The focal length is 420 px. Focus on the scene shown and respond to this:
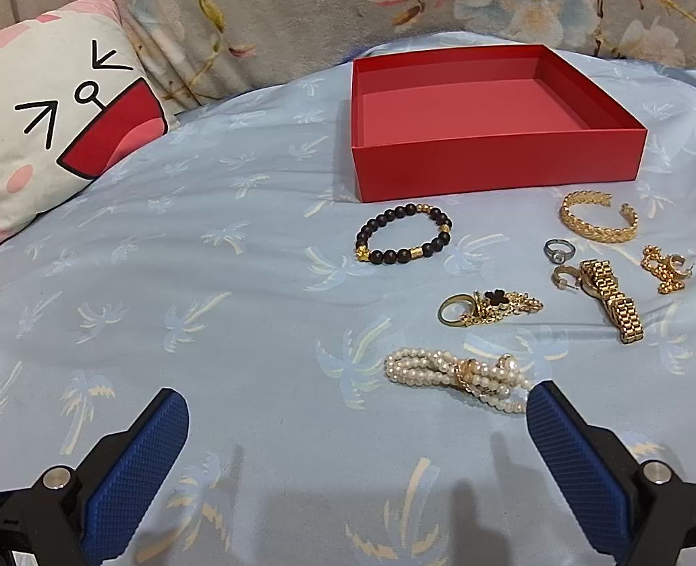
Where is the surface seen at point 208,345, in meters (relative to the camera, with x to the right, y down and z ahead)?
(-0.076, 0.034, 0.215)

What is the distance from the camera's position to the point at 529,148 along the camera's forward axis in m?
0.270

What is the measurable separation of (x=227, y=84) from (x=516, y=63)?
0.439 metres

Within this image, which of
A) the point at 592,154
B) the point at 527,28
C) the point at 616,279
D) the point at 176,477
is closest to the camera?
the point at 176,477

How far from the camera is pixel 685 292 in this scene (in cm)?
18.3

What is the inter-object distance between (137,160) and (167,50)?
234mm

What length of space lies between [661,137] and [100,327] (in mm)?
538

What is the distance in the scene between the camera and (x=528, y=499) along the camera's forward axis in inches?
5.00

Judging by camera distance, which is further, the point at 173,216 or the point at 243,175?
the point at 243,175

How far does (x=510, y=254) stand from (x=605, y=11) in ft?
1.662

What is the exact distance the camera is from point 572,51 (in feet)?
1.615

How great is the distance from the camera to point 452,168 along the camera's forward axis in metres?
0.287

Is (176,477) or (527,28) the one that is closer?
(176,477)

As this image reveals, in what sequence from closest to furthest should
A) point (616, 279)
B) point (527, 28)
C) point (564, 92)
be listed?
1. point (616, 279)
2. point (564, 92)
3. point (527, 28)

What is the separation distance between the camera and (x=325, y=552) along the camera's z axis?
12.5 cm

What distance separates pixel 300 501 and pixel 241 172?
1.113 ft

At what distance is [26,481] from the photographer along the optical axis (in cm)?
15.0

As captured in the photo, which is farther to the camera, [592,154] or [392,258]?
[592,154]

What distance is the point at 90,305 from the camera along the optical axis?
0.260m

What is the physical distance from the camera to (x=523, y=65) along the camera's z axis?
43.1cm

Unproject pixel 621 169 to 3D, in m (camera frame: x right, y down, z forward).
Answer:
(0.222, -0.090, 0.275)

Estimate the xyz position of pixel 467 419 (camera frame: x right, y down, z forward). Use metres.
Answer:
(0.049, 0.056, 0.160)

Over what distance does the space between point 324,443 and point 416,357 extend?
0.188 feet
